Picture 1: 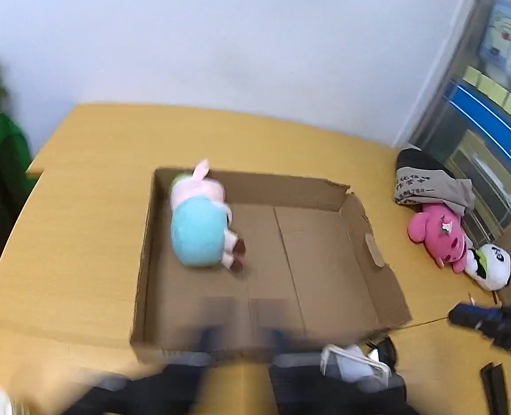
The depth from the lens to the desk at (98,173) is 0.570 metres.
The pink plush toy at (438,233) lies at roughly 0.614 metres from the camera.
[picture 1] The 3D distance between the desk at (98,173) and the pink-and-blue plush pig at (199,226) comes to 0.344 metres.
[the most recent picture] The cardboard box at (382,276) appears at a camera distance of 0.480 metres.
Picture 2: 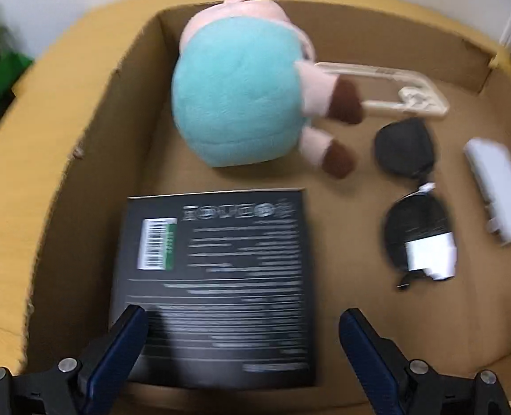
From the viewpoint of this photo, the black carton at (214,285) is 0.133 metres away.
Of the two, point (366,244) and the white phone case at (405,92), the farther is the white phone case at (405,92).
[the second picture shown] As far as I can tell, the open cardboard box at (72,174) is 0.139 metres from the camera.
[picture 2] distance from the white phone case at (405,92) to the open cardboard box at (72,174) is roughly 0.339 metres
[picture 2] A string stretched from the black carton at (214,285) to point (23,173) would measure 0.299 metres.
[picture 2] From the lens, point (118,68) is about 0.183 metres away.
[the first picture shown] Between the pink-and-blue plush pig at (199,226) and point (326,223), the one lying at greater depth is point (326,223).
